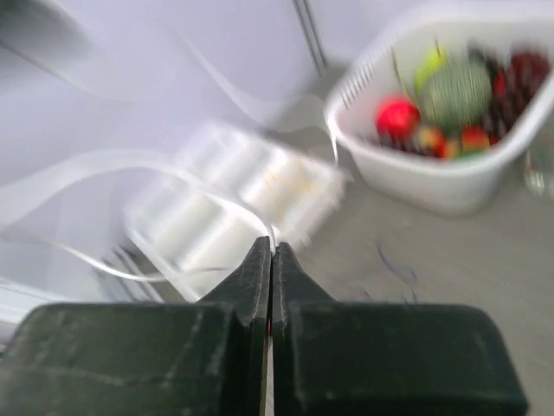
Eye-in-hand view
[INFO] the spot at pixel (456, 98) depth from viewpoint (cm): 52.0
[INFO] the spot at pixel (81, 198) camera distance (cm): 69.1
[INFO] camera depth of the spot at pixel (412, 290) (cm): 47.5
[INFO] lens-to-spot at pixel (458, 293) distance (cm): 45.1
